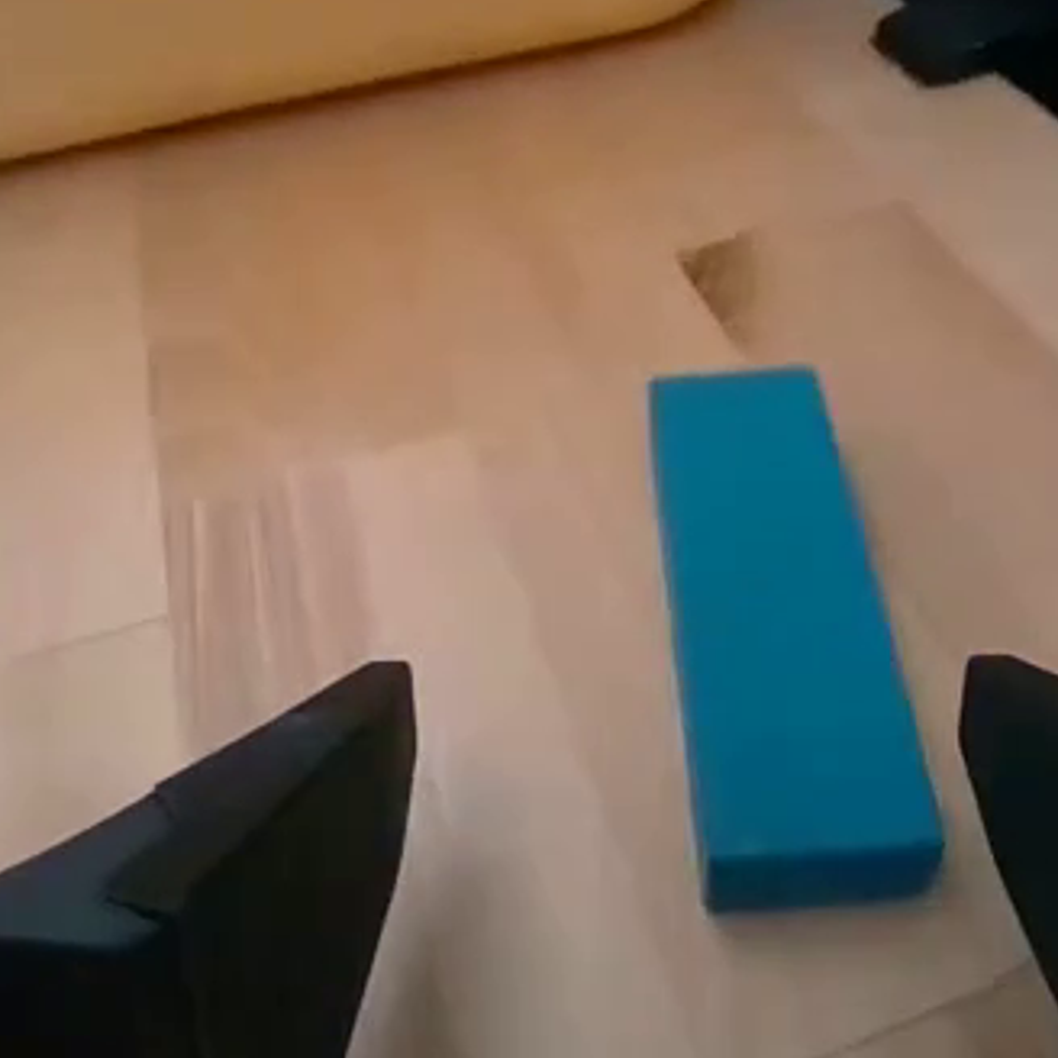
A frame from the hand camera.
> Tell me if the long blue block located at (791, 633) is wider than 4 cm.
No
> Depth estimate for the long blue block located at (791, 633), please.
Roughly 12 cm
